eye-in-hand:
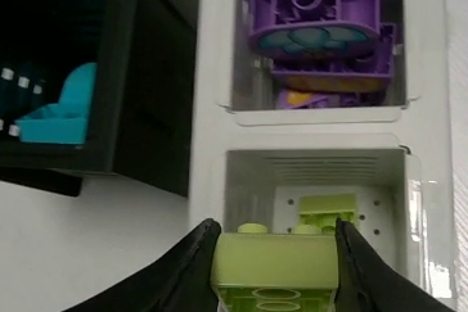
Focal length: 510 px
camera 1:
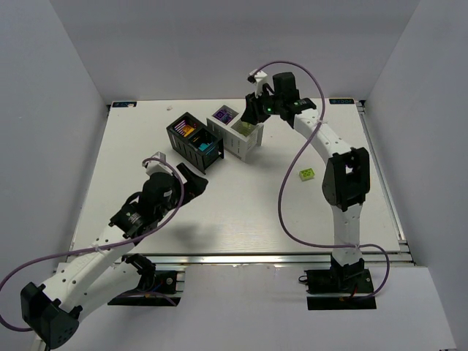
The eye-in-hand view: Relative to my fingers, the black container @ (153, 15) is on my left.
